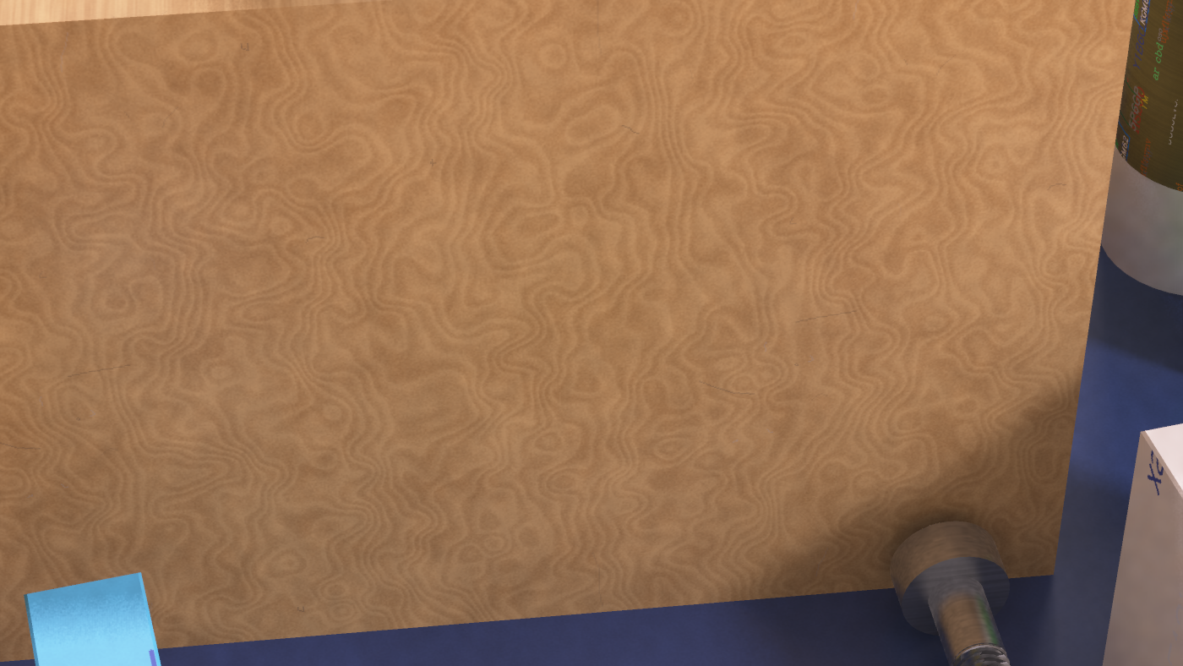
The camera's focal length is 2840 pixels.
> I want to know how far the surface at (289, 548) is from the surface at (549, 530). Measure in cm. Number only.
7.1
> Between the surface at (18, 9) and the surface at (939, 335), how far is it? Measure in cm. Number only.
25.2
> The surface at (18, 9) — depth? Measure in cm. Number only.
65.5
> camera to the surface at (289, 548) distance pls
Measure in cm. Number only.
76.7
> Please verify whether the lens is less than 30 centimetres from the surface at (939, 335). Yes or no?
No
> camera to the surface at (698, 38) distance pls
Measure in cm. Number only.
67.4
